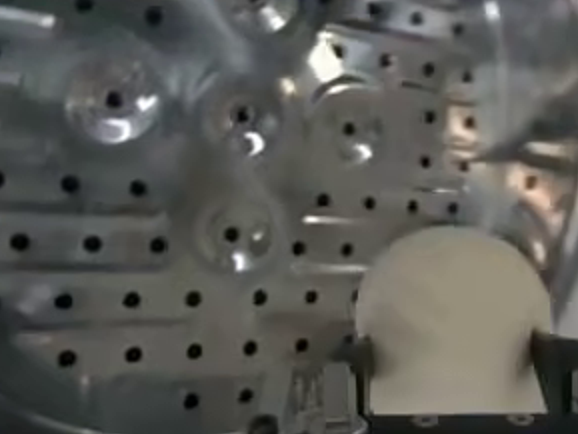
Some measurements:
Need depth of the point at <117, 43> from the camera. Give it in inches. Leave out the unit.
10.7
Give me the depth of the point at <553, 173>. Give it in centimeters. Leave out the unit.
30.2
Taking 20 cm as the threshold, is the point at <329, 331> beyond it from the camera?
yes
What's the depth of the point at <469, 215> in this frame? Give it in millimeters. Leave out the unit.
333
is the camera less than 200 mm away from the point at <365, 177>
no
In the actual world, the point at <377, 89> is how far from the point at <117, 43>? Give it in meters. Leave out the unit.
0.115
